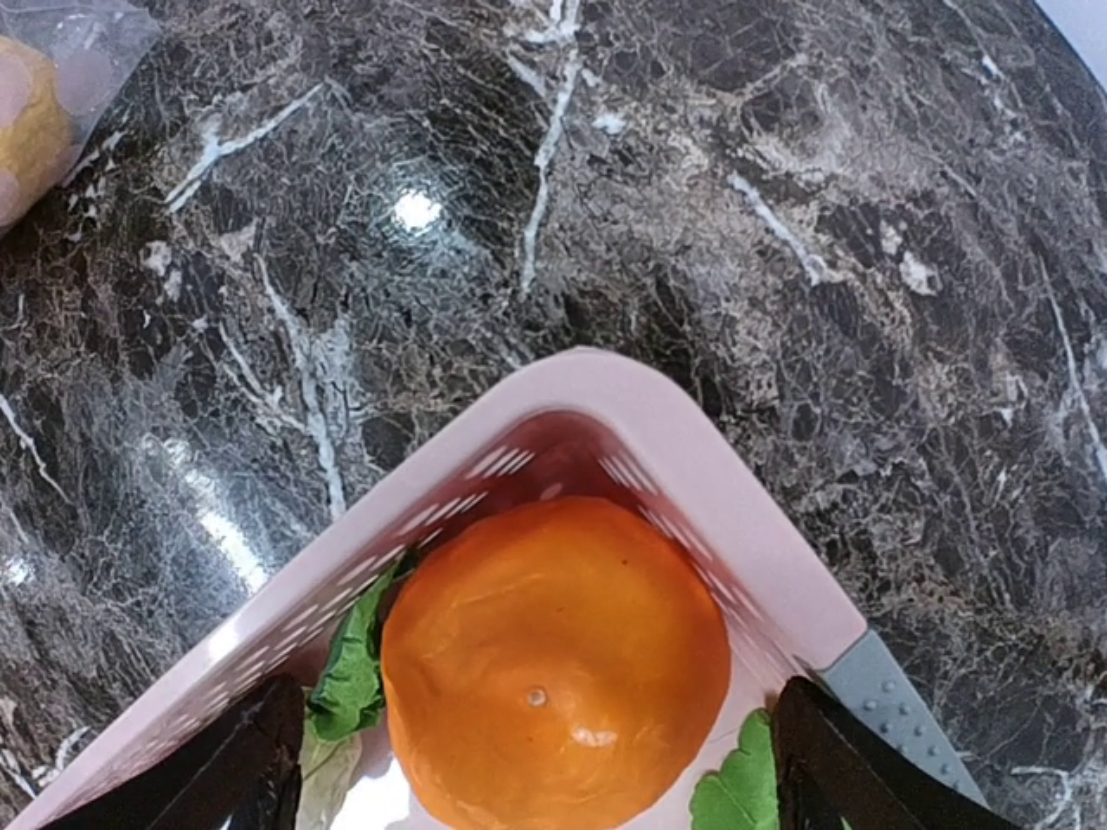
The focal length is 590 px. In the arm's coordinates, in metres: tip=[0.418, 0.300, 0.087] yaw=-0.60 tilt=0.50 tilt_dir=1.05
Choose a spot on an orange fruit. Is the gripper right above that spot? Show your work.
Orange fruit: at (556, 652)
Where the gripper would land: (542, 695)
Offset right in the picture ≈ 0.003 m
Offset up in the picture ≈ 0.009 m
Picture right, in the arm's axes = (cos(yaw), sin(yaw)) = (cos(-0.60), sin(-0.60)) = (0.825, -0.565)
Picture up, in the arm's axes = (-sin(yaw), cos(yaw)) = (0.565, 0.825)
Move = offset right × picture right + offset up × picture up = 0.003 × (0.825, -0.565) + 0.009 × (0.565, 0.825) = (0.008, 0.006) m
Goal = tip + move = (0.418, 0.300) + (0.008, 0.006) = (0.426, 0.306) m
Length of the move = √(0.008² + 0.006²) = 0.010 m
Lined up (within 0.02 m)? 0.010 < 0.02, so yes
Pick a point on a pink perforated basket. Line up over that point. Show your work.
Pink perforated basket: at (585, 422)
Where the gripper would land: (542, 695)
Offset right in the picture ≈ 0.008 m
Offset up in the picture ≈ 0.050 m
Picture right, in the arm's axes = (cos(yaw), sin(yaw)) = (cos(-0.60), sin(-0.60)) = (0.825, -0.565)
Picture up, in the arm's axes = (-sin(yaw), cos(yaw)) = (0.565, 0.825)
Move = offset right × picture right + offset up × picture up = 0.008 × (0.825, -0.565) + 0.050 × (0.565, 0.825) = (0.035, 0.037) m
Goal = tip + move = (0.418, 0.300) + (0.035, 0.037) = (0.453, 0.337) m
Length of the move = √(0.035² + 0.037²) = 0.051 m
Lined up already (within 0.02 m)? 0.051 ≥ 0.02, so no
